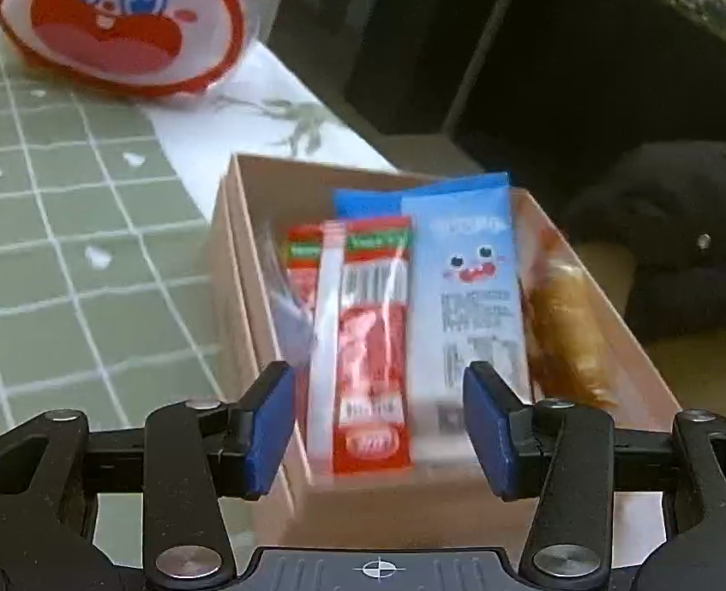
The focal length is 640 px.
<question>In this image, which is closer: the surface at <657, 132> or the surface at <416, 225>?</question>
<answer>surface at <416, 225></answer>
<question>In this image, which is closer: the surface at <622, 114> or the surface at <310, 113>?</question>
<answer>surface at <310, 113></answer>
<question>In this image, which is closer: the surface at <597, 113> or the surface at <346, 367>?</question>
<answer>surface at <346, 367></answer>
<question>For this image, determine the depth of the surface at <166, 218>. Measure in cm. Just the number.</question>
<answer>37.7</answer>
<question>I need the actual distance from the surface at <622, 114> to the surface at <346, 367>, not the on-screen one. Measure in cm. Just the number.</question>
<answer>190.4</answer>
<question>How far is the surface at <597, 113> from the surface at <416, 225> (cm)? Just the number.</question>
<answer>187.0</answer>
